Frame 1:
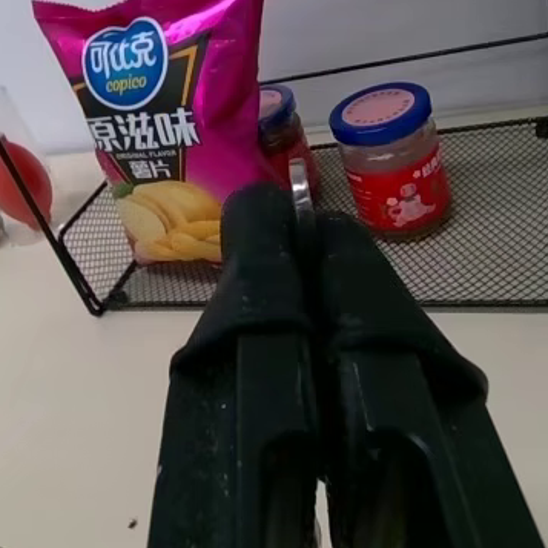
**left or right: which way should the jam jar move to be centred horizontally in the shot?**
left

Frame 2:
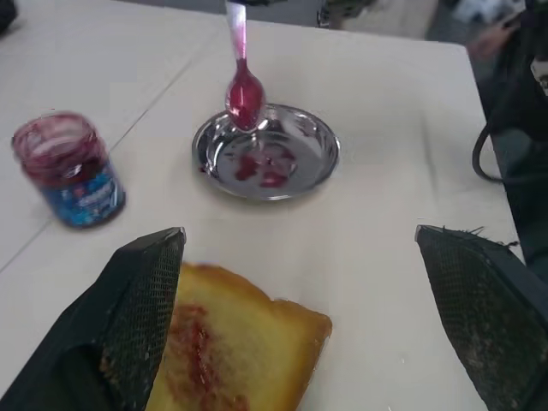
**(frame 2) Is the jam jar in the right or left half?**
left

